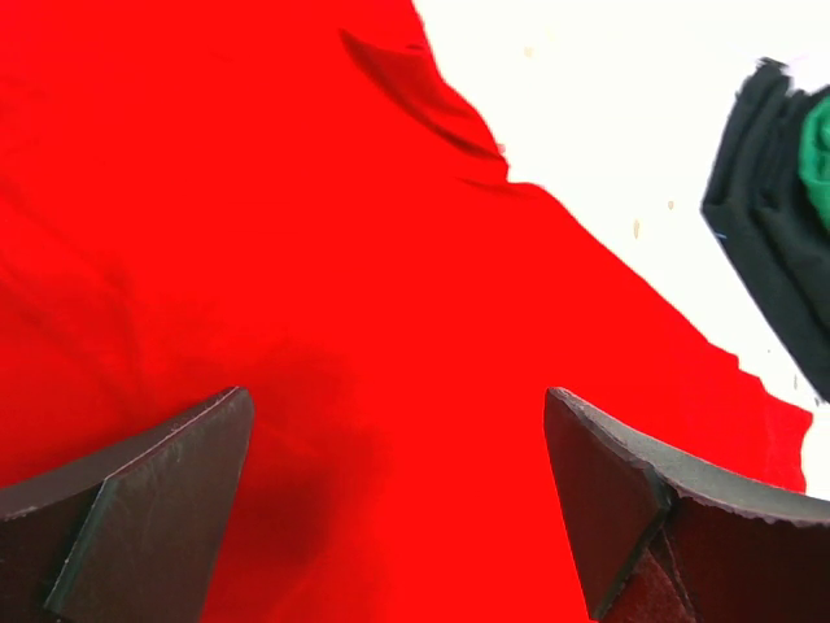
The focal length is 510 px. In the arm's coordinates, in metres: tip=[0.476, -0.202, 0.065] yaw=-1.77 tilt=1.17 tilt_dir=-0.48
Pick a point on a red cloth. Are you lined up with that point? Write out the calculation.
Red cloth: at (254, 197)
Spot straight below the gripper: (326, 408)
Gap right in the image ≈ -0.033 m
Gap up in the image ≈ 0.075 m
Image right, in the arm's axes = (cos(yaw), sin(yaw)) = (cos(-1.77), sin(-1.77)) = (-0.198, -0.980)
Image up, in the arm's axes = (-sin(yaw), cos(yaw)) = (0.980, -0.198)
Move = gap right × image right + gap up × image up = -0.033 × (-0.198, -0.980) + 0.075 × (0.980, -0.198) = (0.080, 0.017) m
Target = tip + move = (0.476, -0.202) + (0.080, 0.017) = (0.556, -0.185) m
Length of the move = √(0.080² + 0.017²) = 0.082 m
Lined up (within 0.02 m)? 0.082 ≥ 0.02, so no
